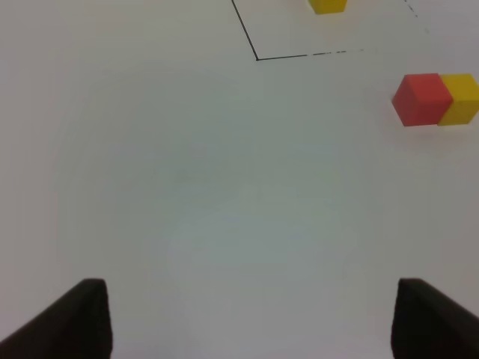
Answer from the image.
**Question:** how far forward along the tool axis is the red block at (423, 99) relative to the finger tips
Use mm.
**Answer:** About 346 millimeters.

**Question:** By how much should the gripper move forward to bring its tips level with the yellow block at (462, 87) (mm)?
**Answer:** 356 millimeters more.

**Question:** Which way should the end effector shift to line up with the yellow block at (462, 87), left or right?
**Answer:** Right.

